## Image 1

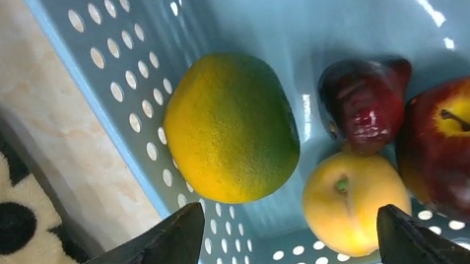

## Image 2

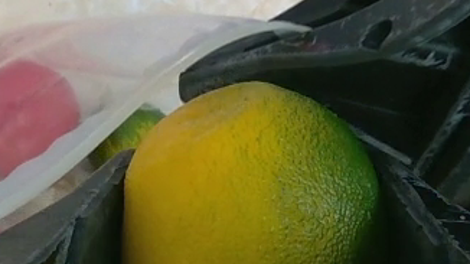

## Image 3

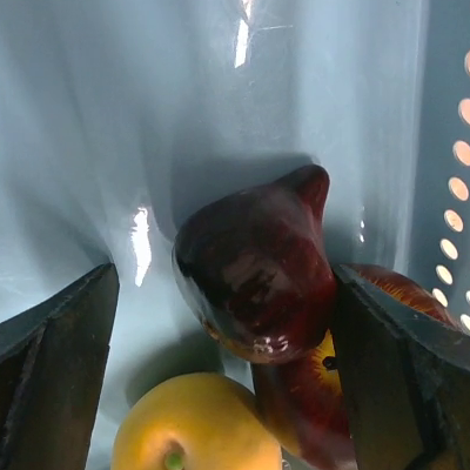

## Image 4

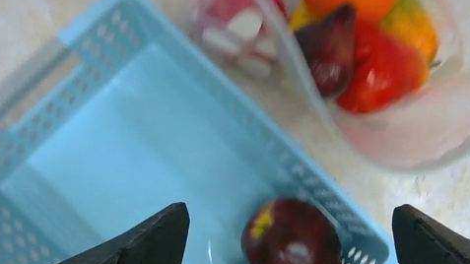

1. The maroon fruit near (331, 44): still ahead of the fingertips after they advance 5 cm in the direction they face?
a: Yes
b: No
a
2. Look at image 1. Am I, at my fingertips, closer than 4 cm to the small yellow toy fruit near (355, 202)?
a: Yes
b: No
b
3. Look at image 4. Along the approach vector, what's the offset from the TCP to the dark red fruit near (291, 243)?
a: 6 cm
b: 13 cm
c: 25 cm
a
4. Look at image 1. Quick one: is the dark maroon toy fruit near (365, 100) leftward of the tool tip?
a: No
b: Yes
a
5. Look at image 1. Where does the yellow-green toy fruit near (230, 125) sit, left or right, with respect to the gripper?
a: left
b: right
a
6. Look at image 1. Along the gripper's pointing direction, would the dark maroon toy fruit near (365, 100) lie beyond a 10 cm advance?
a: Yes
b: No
b
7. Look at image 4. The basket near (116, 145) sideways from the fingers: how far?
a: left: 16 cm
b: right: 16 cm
a
